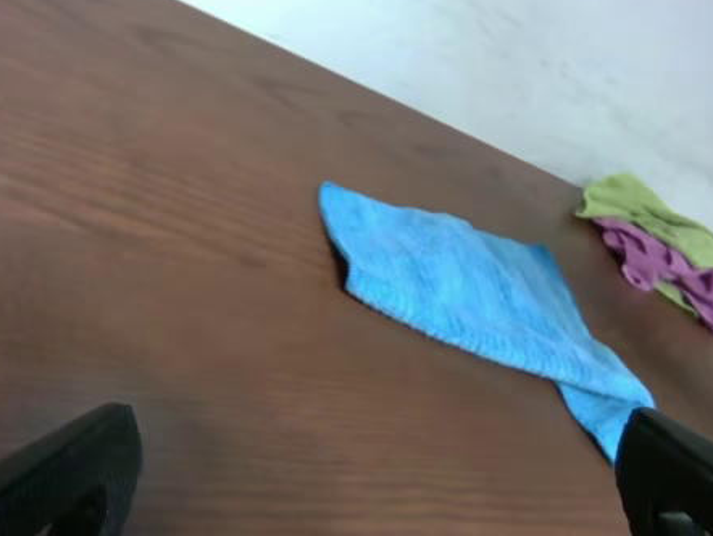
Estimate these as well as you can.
Left of the end effector or right of it, where's the cloth at <471, 286>?
Right, no doubt.

the depth at the cloth at <471, 286>?
The depth is 44.1 centimeters.

